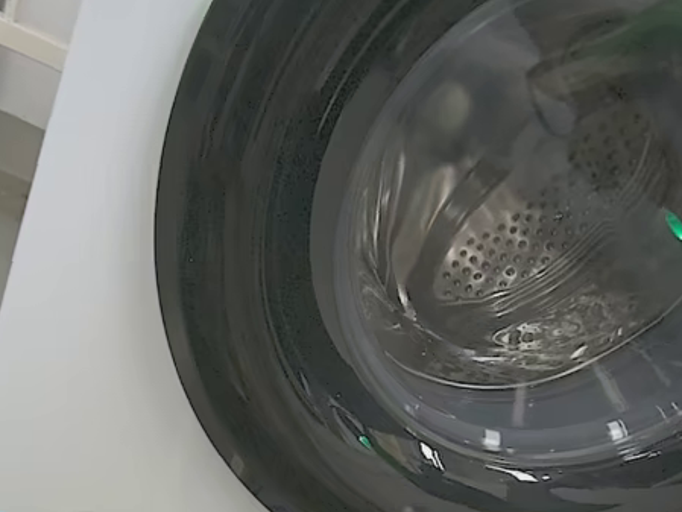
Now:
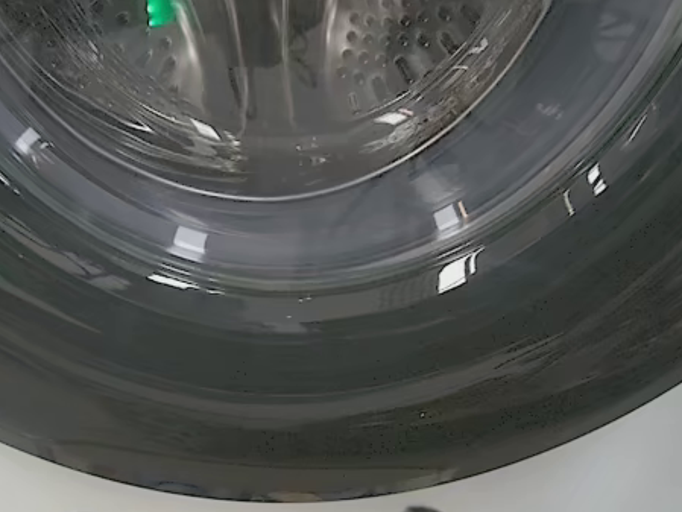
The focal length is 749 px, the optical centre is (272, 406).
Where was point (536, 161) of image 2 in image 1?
[635, 419]
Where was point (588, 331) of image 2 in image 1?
out of view
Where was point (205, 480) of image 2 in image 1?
out of view
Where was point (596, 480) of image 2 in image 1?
out of view
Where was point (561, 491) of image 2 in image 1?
out of view
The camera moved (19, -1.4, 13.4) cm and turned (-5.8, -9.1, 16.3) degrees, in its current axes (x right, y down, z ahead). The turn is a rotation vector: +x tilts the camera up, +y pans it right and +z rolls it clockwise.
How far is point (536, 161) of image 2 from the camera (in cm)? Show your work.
Same point in image 1: (635, 419)
Lens distortion: small
With the camera's turn undone = (635, 419) rotated by (5.8, 9.1, -16.3) degrees = (775, 210)
Shift in x = 775 - 536 = 239 px
Pixels from centre = 775 - 272 = 503 px
Depth = (focal length · move right - pixels from centre · move ahead) / shift = (749 · 19 - 503 · 13.4) / 239 = (14231 - 6740.2) / 239 = 7490.8 / 239 = 31.3 cm
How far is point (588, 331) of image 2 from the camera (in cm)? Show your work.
Same point in image 1: out of view, so can't triangulate
Estimated depth ≈ 30.9 cm
